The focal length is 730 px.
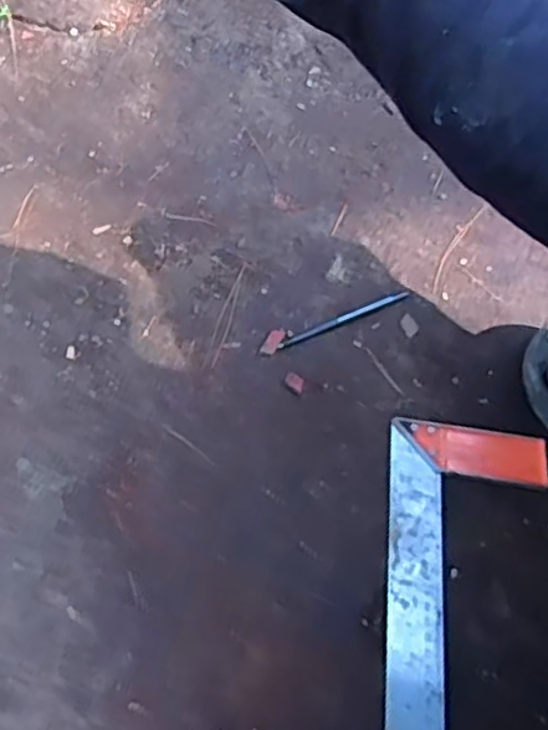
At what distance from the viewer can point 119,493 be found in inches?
24.51

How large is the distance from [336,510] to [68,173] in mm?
416

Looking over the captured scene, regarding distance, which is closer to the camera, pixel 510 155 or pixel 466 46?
pixel 466 46

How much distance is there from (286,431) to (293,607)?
0.130m

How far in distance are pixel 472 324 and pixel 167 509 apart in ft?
1.067

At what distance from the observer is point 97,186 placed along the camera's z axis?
0.729 metres

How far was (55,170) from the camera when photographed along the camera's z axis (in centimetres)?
73.3

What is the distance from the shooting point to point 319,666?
0.607 m

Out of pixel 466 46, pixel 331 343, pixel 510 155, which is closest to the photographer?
pixel 466 46

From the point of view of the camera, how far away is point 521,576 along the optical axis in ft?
2.098

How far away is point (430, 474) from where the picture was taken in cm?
65.3

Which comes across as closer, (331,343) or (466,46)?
(466,46)

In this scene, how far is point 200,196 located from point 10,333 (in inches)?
9.12

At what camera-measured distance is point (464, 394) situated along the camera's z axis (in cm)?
68.4

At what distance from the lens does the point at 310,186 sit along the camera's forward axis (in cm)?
75.9

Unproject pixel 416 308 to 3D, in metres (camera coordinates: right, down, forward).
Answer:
(0.133, -0.060, 0.716)

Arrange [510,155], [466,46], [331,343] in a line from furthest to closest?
[331,343] → [510,155] → [466,46]

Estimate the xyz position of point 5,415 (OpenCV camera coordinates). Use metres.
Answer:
(-0.227, 0.037, 0.629)

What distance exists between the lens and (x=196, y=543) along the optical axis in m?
0.624

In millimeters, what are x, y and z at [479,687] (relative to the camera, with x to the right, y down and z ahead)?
(140, 214, 608)

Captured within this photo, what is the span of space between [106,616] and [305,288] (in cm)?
32.0

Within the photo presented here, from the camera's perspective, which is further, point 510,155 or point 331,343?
point 331,343

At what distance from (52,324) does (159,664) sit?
0.920 ft
